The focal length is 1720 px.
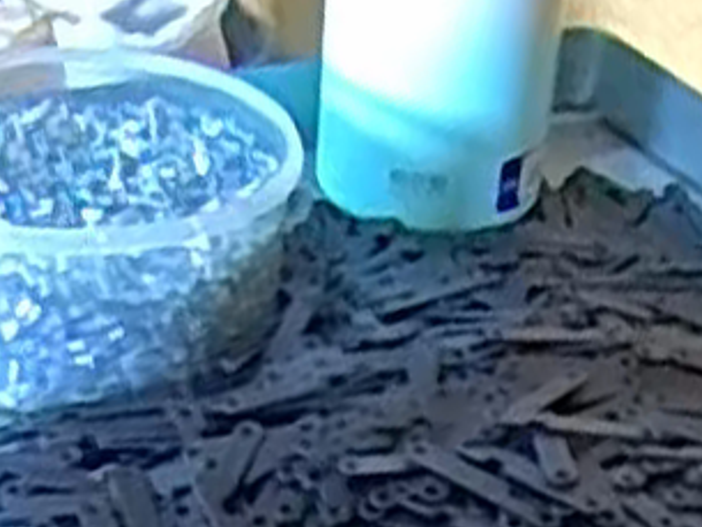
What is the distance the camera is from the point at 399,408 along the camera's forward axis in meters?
0.518

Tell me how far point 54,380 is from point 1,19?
1.118 metres

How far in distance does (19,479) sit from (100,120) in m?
0.150

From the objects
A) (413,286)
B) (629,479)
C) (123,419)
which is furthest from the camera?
(413,286)

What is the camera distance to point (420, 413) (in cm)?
51.4

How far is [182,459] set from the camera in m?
0.513

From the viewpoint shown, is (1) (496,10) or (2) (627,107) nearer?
(1) (496,10)

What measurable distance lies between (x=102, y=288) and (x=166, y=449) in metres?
0.054

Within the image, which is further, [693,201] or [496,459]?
[693,201]

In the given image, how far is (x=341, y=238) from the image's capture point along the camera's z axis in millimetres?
649

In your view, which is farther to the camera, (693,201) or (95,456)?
(693,201)

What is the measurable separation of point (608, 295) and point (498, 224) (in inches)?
3.12

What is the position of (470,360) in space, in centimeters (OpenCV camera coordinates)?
(3.8, 3.1, 54.4)

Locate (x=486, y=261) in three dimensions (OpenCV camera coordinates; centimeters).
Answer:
(5.0, -0.1, 63.0)

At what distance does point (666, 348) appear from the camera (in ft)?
1.832

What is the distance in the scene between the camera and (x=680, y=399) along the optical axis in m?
0.522

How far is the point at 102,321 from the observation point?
0.535 m

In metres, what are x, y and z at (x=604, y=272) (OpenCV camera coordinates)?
(0.093, 0.003, 0.629)

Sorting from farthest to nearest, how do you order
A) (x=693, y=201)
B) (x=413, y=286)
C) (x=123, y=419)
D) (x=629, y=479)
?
(x=693, y=201), (x=413, y=286), (x=123, y=419), (x=629, y=479)

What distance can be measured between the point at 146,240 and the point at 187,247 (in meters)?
0.015

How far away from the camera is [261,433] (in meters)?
0.517

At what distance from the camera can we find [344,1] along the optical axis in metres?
0.673
